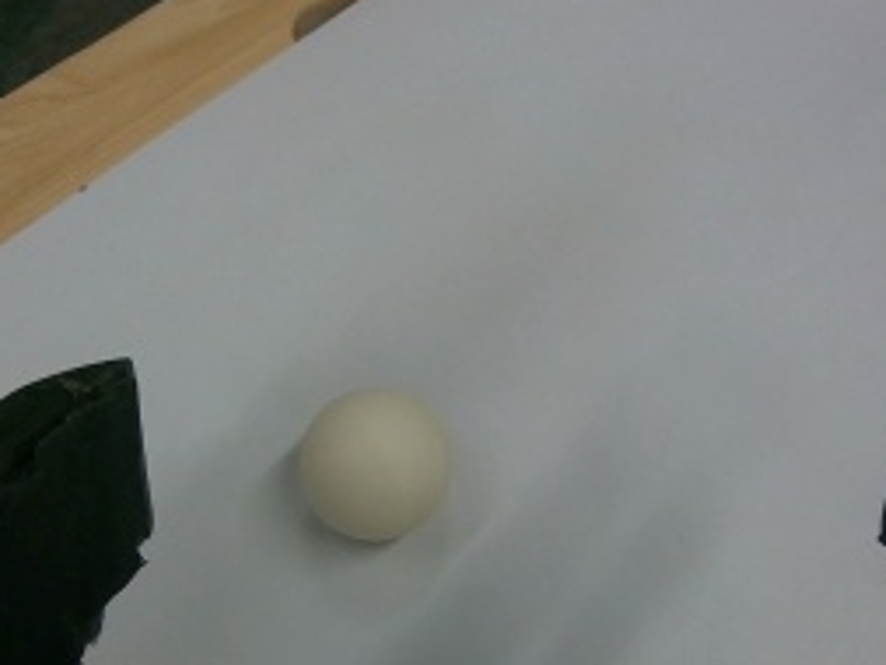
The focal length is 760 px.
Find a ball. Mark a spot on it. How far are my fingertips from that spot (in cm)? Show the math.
Where the fingertips would meet: pixel (509, 415), depth ≈ 11.4 cm
Ball: pixel (372, 467), depth ≈ 18.9 cm
Forward = object depth - fingertip depth = 18.9 - 11.4 = 7.5 cm
Right of the fingertips ≈ -2.7 cm
Down from the fingertips ≈ 1.8 cm
Distance = √(forward² + right² + down²) = √(7.5² + (-2.7)² + 1.8²) = 8.2 cm
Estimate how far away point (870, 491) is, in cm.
22.0
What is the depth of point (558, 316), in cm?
25.4
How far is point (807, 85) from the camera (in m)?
0.312
